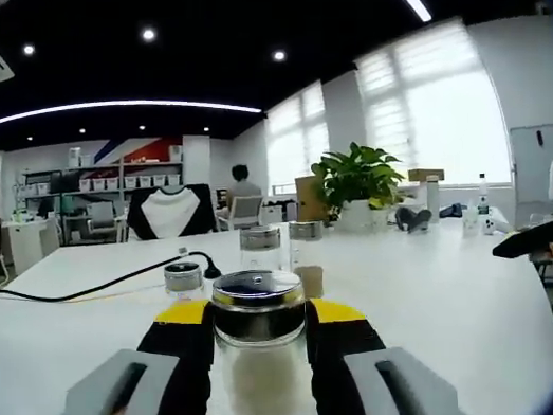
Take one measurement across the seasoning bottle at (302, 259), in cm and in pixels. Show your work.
True size ~ 4.9 cm
Endpoints: (289, 260), (321, 259)
Apparent size = sqrt((321 - 289)**2 + (260 - 259)**2) = 32 px
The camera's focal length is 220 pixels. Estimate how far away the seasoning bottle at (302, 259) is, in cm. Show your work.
Distance from the camera = focal length * true size / apparent size = 220 * 4.9 / 32 = 33.7 cm
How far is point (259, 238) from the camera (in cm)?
28.0
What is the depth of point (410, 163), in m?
1.986
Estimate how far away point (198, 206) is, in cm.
110.0
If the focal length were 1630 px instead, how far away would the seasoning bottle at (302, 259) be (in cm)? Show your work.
Distance from the camera = focal length * true size / apparent size = 1630 * 4.9 / 32 = 249.6 cm
